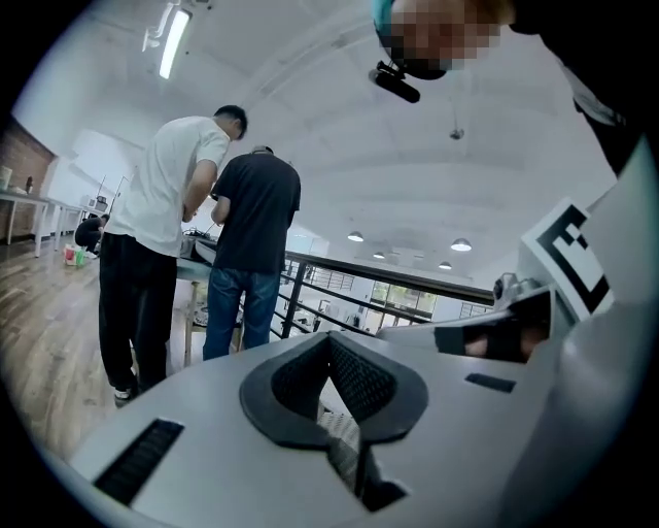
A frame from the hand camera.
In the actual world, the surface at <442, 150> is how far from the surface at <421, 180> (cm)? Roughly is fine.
Looks like 108 cm.

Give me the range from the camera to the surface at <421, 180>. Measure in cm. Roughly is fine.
About 330 cm from the camera.

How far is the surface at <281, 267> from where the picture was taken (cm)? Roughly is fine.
About 80 cm from the camera.

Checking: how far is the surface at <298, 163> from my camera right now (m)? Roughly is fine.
Roughly 3.81 m.

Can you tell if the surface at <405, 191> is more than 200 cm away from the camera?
yes

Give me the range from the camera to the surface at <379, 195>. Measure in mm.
Maybe 4448 mm.

